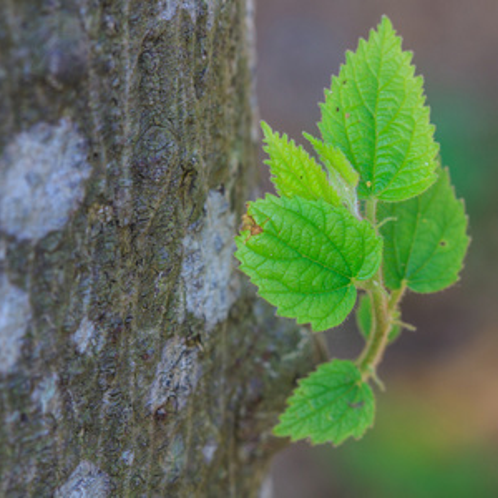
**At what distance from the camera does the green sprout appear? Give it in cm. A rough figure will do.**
26 cm.

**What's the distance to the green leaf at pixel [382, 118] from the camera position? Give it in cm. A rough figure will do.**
27 cm.

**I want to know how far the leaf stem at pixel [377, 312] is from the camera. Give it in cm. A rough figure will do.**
28 cm.

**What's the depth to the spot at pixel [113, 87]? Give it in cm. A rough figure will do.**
24 cm.

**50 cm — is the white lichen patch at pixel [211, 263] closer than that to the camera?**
Yes.

